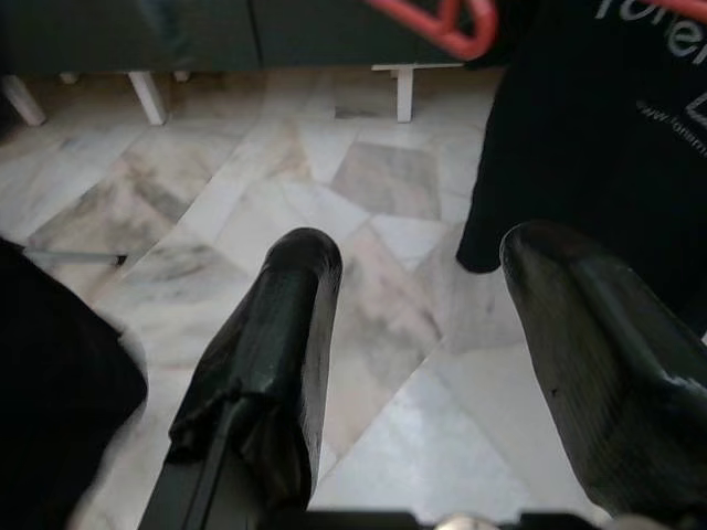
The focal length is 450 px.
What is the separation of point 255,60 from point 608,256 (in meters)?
1.107

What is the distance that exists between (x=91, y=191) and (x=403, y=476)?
0.997m

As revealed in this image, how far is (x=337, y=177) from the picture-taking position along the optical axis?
3.725 ft

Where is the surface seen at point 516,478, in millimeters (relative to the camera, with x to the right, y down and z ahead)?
(265, 353, 727)

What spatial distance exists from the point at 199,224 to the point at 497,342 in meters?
0.711

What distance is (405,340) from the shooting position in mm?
874

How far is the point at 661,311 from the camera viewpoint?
0.062 meters

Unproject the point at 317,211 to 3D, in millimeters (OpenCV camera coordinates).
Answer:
(-84, -116, 1071)

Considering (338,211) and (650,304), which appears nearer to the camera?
(650,304)

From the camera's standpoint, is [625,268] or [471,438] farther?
[471,438]

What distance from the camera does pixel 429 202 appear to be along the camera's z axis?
42.28 inches

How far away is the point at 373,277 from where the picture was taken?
3.144ft

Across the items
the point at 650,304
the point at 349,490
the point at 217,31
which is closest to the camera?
the point at 650,304

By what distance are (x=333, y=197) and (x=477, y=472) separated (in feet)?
2.185

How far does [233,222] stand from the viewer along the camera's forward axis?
1.060 metres

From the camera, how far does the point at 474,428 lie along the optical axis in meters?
0.775

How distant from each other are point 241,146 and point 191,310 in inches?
19.90

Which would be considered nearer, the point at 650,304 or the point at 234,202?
the point at 650,304

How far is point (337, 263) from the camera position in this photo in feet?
0.354

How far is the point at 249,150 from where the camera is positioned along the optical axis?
3.957ft

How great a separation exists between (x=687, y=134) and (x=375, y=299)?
0.617 metres

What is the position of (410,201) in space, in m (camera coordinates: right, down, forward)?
(0.137, -0.141, 1.079)

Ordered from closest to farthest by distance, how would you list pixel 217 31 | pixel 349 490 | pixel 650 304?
pixel 650 304 < pixel 349 490 < pixel 217 31
